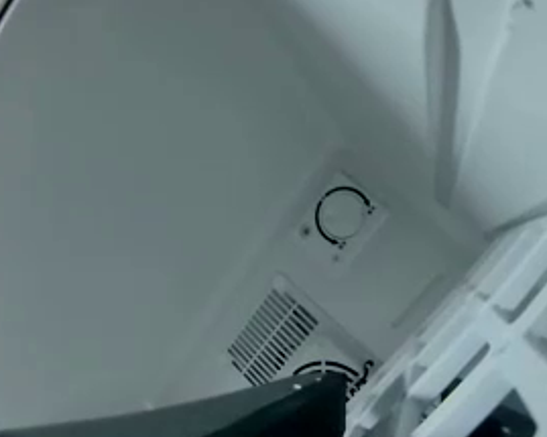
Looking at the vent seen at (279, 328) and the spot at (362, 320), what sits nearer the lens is the spot at (362, 320).
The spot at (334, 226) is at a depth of 23.8 centimeters.
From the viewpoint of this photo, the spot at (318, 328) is 23.6 centimeters away.
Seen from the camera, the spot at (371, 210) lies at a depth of 22.5 centimeters.
